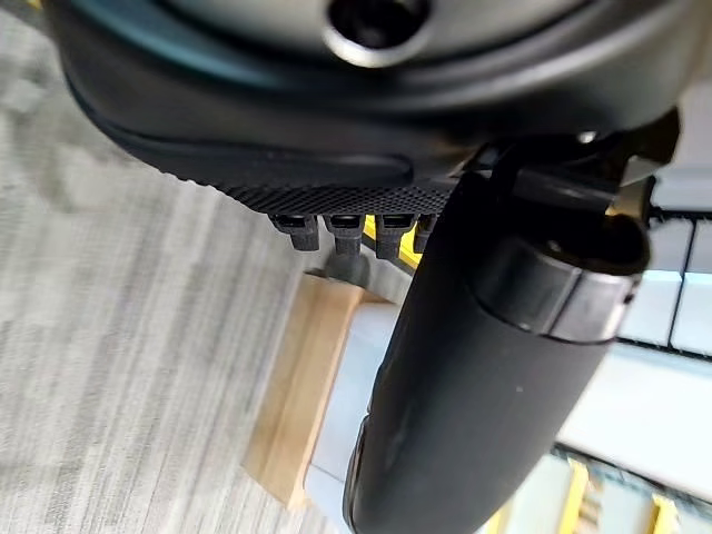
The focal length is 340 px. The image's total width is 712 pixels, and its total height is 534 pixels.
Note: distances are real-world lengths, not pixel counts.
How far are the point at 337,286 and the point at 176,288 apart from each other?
1.046 feet

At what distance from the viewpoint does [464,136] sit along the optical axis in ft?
0.17

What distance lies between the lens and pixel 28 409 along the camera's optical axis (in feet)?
1.64

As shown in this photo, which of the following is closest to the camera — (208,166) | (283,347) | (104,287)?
(208,166)

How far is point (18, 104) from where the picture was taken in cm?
43.2

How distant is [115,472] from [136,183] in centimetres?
51.6

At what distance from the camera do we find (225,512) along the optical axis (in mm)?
798

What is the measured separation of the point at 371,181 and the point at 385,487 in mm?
72

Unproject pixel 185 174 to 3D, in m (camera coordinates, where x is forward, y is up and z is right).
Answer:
(0.065, 0.021, -0.036)

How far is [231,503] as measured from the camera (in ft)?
2.65

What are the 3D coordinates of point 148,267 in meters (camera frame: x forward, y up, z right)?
(0.584, 0.023, -0.387)

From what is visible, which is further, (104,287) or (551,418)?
(104,287)

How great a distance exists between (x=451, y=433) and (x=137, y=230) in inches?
25.51

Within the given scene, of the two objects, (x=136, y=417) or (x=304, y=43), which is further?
(x=136, y=417)

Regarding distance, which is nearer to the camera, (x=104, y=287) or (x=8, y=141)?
(x=8, y=141)

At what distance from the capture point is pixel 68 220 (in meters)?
0.50

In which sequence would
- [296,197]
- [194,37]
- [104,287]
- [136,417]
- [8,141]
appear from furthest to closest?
1. [136,417]
2. [104,287]
3. [8,141]
4. [296,197]
5. [194,37]

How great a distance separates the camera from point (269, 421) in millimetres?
794

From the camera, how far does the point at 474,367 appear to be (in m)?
0.06

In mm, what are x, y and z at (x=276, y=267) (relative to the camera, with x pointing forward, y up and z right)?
(766, 30, -218)

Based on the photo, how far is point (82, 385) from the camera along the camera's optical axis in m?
0.55

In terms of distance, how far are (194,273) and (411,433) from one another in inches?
26.25

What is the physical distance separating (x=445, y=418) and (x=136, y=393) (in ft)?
2.36
